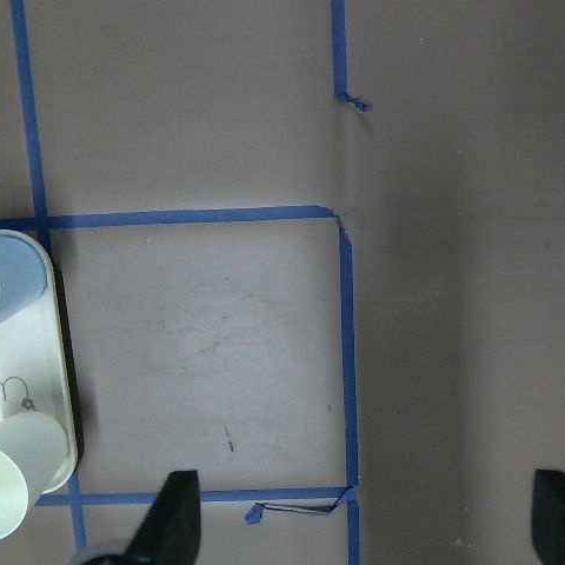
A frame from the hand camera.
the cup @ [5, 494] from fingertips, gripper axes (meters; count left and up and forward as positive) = (0.270, -0.138, 0.253)
